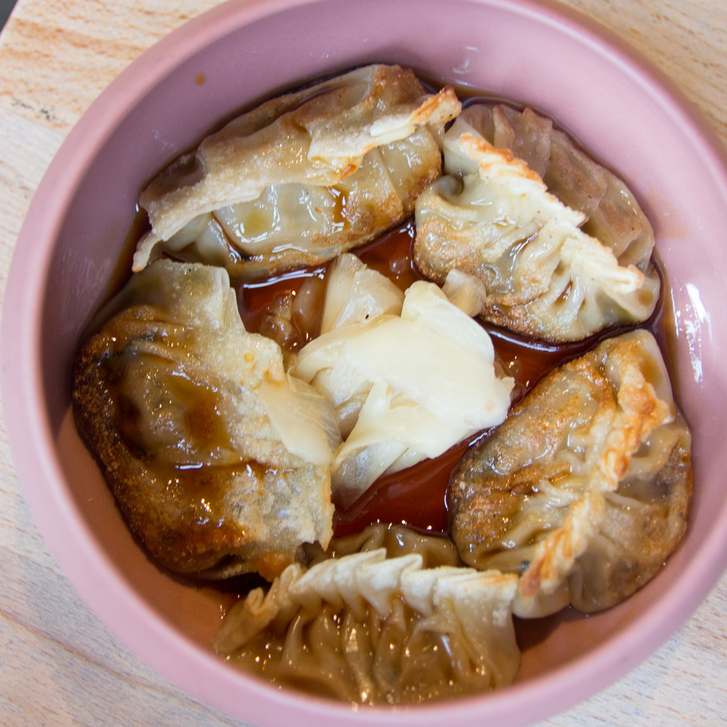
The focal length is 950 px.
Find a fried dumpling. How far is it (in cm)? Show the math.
Pixel: (301, 174)
Edge pixels: (136, 252), (458, 106)
Apparent size = √((458 - 136)² + (252 - 106)²) = 354 px
Physical size ≈ 7.7 cm
Depth = focal length × physical size / apparent size = 950 × 7.7 / 354 = 20.7 cm
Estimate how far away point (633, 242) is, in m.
0.208
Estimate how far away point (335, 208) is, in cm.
21.3
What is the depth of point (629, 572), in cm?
19.4
